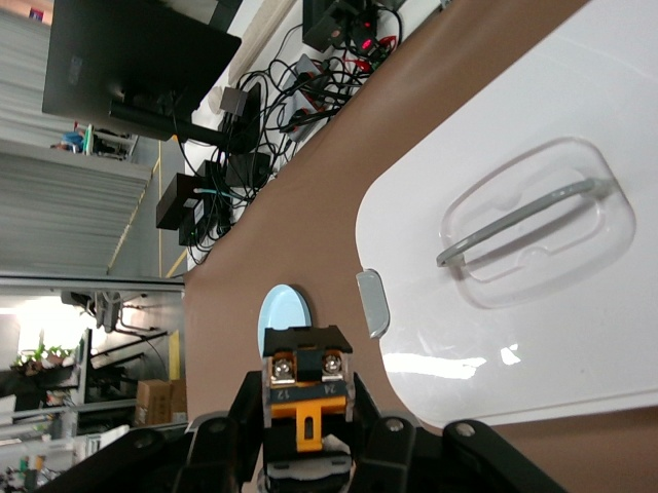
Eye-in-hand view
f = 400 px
<question>The spot at pixel [490, 276] is how far from the camera?
A. 20.0 cm B. 29.0 cm C. 42.1 cm D. 61.0 cm</question>
<answer>B.</answer>
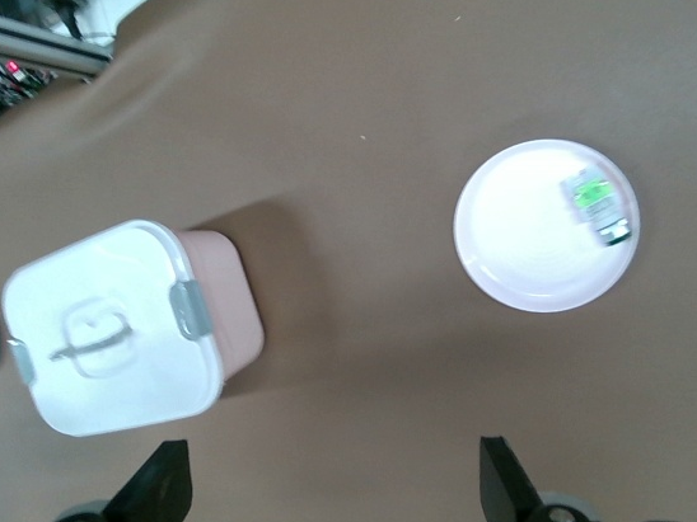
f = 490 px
<question>The spot at pixel [660, 57] is how far from the camera?
A. 22.0 cm B. 46.3 cm</question>
<answer>B.</answer>
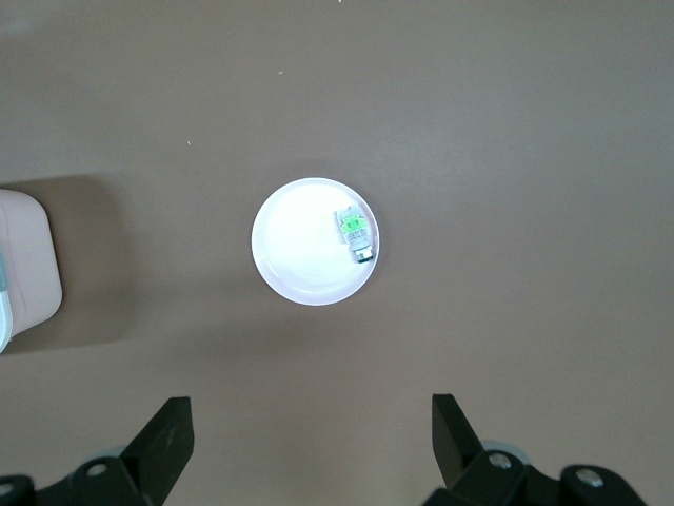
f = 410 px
<question>The spot at pixel [70, 432] is how far from the camera?
A. 96.1 cm B. 64.7 cm C. 43.5 cm D. 142.9 cm</question>
<answer>B.</answer>
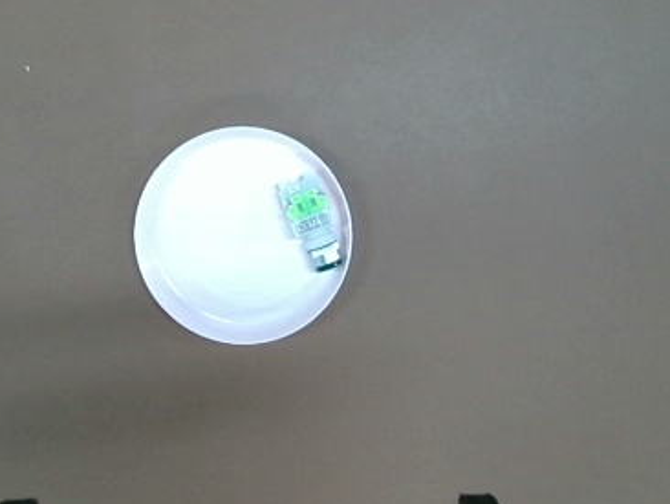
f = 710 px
<question>The spot at pixel [4, 98] is how far from the camera?
A. 35.3 cm B. 59.3 cm C. 99.8 cm D. 167.9 cm</question>
<answer>B.</answer>
